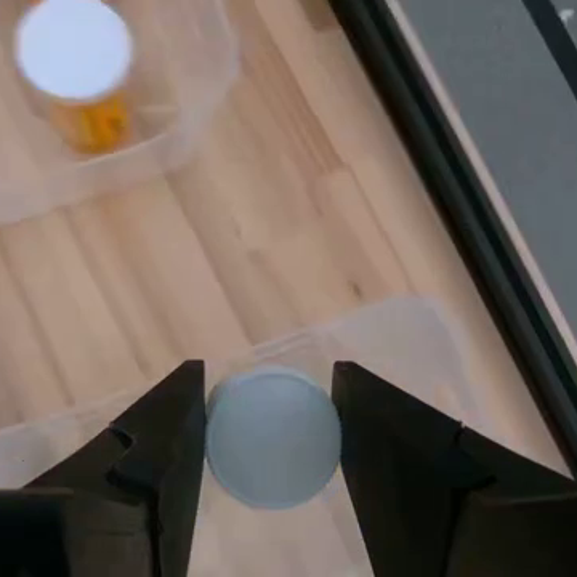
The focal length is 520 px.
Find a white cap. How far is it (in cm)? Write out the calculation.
Position in the image: (74, 42)
Opposite edges: (15, 51), (132, 51)
Apparent span = 132 - 15 = 117 px
Physical span ≈ 4.6 cm
Depth = focal length * physical span / apparent span = 520 * 4.6 / 117 = 20.4 cm
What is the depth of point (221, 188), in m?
0.282
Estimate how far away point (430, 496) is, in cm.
6.7
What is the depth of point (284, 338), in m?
0.276
